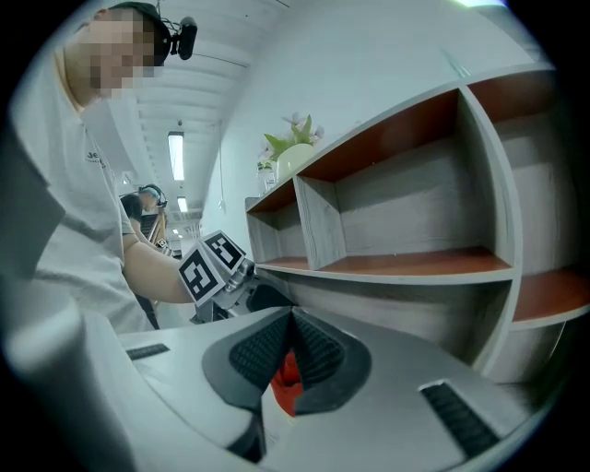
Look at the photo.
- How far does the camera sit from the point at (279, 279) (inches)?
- Approx. 22.2 inches
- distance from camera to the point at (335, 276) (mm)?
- Approx. 231 millimetres
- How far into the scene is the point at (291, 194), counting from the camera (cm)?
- Approx. 39.8 centimetres
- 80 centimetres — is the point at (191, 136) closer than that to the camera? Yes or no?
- No
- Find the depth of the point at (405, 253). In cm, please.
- Approx. 23.7 centimetres
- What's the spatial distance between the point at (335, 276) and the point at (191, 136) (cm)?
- Approx. 259.8 centimetres
